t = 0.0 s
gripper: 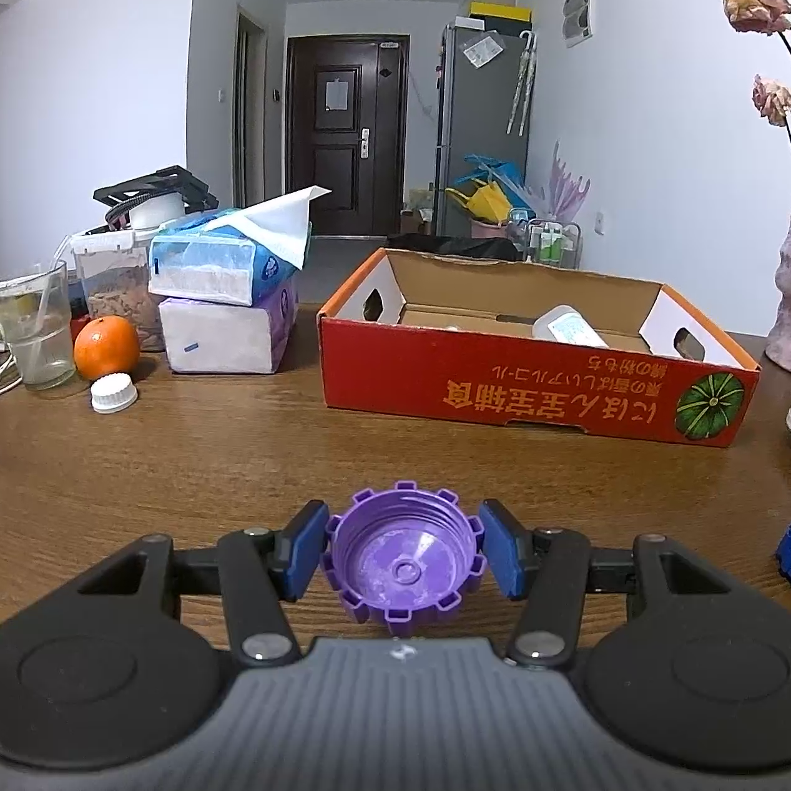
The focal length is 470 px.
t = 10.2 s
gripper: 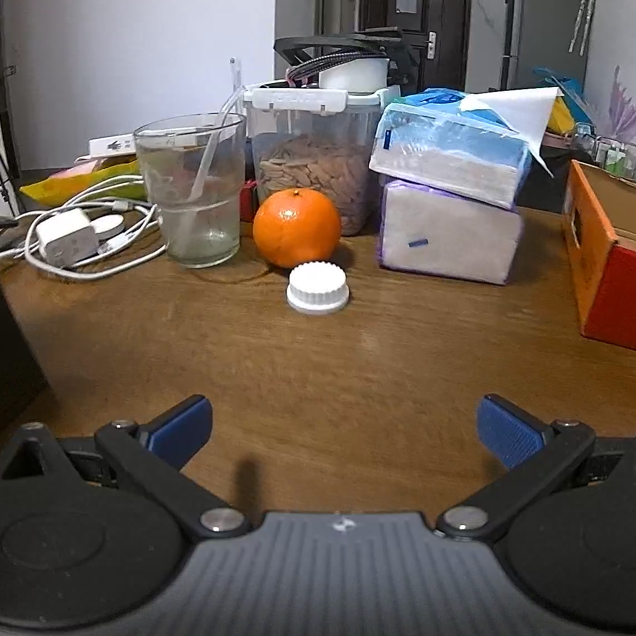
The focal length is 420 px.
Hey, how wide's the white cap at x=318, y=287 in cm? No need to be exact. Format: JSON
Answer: {"value_cm": 4}
